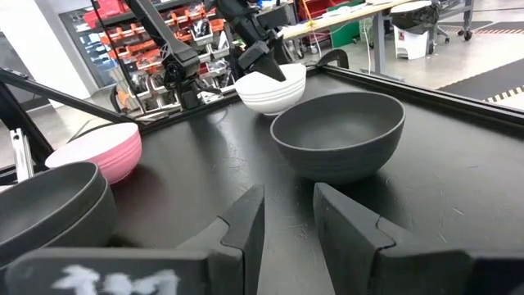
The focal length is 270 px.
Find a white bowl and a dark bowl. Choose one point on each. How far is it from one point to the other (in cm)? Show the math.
White bowl: at (255, 83), depth ~ 57.4 cm
Dark bowl: at (336, 134), depth ~ 36.5 cm
Gap in the image plane ~ 16.8 cm
Depth gap = 57.4 - 36.5 = 20.9 cm
Straight-line distance = sqrt(gap in the image plane**2 + depth gap**2) = sqrt(16.8**2 + 20.9**2) = 26.8 cm
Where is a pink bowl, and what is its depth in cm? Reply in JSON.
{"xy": [101, 140], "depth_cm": 49.9}
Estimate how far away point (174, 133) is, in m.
0.631
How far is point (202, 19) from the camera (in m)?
2.062
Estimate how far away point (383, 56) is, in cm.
296.2
